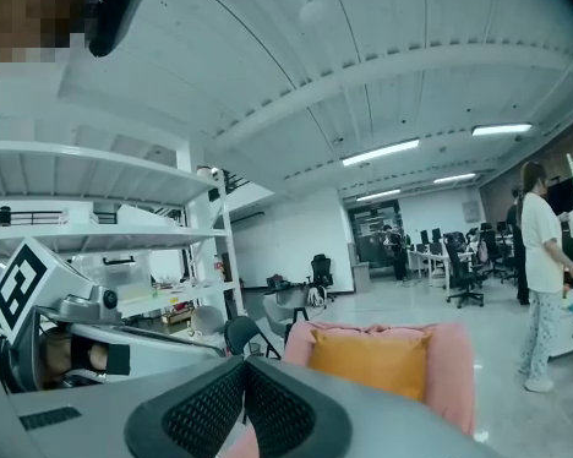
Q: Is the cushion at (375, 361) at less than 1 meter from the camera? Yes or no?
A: Yes
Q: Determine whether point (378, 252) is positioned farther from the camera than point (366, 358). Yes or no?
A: Yes
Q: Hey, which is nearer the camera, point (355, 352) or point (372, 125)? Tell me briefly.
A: point (355, 352)
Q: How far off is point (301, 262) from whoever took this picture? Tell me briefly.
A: Estimated at 4.98 meters.
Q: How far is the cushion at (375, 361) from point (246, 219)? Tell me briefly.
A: Close to 5.38 meters.
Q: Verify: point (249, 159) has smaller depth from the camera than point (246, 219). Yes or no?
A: Yes
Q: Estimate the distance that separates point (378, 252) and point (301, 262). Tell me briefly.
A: The distance is about 2.45 meters.
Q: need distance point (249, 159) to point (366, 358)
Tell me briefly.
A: ~3.23 meters
